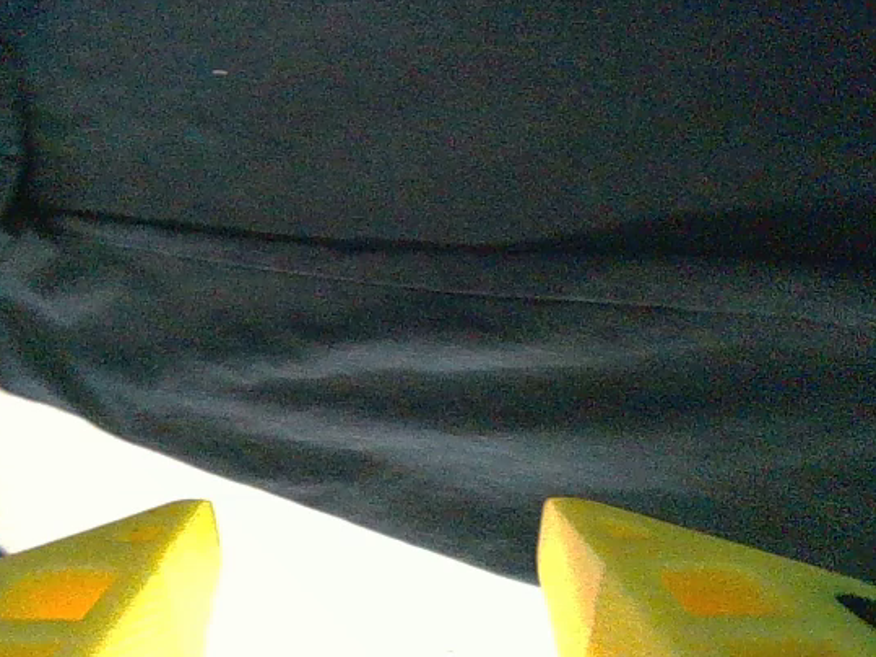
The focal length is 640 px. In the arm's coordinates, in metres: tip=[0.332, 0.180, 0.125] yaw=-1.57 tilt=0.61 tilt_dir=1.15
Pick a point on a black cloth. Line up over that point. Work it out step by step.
Black cloth: pixel (504, 225)
Spot straight below the gripper: (578, 341)
Gap right in the picture ≈ -0.023 m
Gap up in the picture ≈ 0.031 m
Picture right, in the arm's axes = (cos(yaw), sin(yaw)) = (cos(-1.57), sin(-1.57)) = (0.001, -1.000)
Picture up, in the arm's axes = (-sin(yaw), cos(yaw)) = (1.000, 0.001)
Move = gap right * picture right + gap up * picture up = -0.023 * (0.001, -1.000) + 0.031 * (1.000, 0.001) = (0.031, 0.023) m
Target = tip + move = (0.332, 0.180) + (0.031, 0.023) = (0.363, 0.203) m
Distance to move = sqrt(0.031^2 + 0.023^2) = 0.039 m
Lined up before moving (within 0.02 m)? 0.039 >= 0.02, so no
